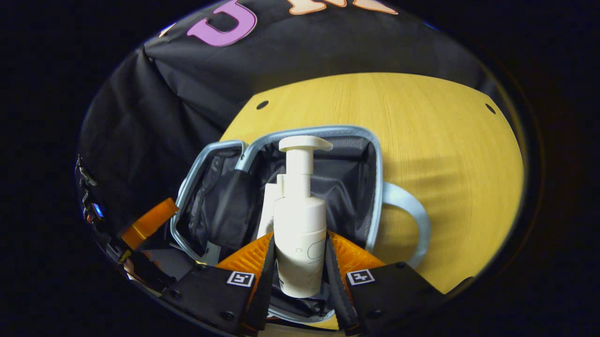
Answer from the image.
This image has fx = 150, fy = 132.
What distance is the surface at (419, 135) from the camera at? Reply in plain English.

The distance from the camera to the surface at (419, 135) is 21.8 cm.

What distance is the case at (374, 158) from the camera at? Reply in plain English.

The distance from the camera to the case at (374, 158) is 16.3 cm.

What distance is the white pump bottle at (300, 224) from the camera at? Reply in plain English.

The distance from the camera to the white pump bottle at (300, 224) is 10.5 cm.

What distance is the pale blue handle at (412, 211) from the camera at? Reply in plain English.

The distance from the camera to the pale blue handle at (412, 211) is 17.0 cm.

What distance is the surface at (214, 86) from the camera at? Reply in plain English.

The distance from the camera to the surface at (214, 86) is 53.9 cm.

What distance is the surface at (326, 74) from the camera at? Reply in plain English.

The distance from the camera to the surface at (326, 74) is 44.4 cm.

